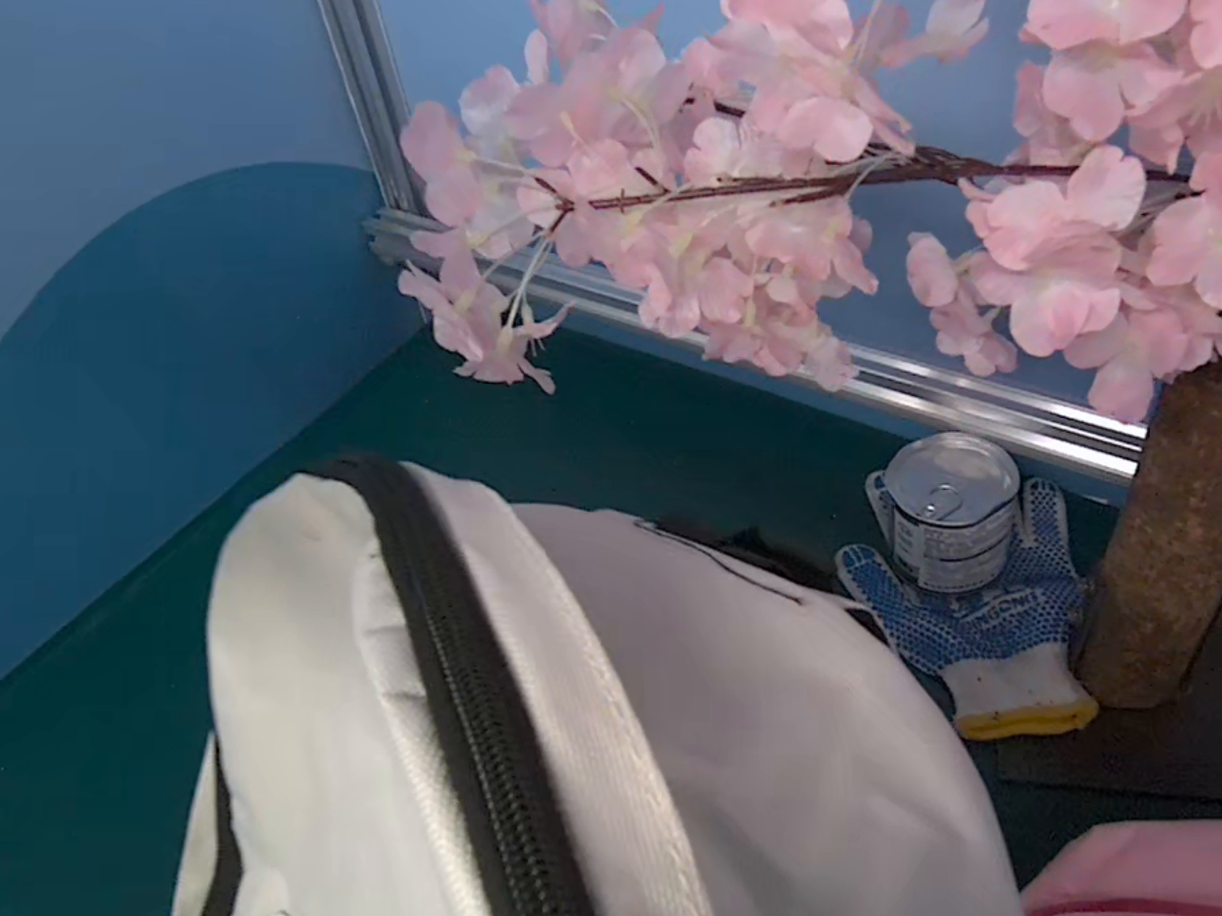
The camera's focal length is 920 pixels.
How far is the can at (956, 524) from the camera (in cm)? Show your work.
Physical size ~ 9.9 cm
Edge pixels: (927, 436), (978, 588)
Size in pixels = sqrt((978 - 927)**2 + (588 - 436)**2) = 160 px
Depth = focal length * physical size / size in pixels = 920 * 9.9 / 160 = 56.9 cm
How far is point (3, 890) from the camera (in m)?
0.567
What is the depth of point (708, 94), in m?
0.339
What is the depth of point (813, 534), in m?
0.656
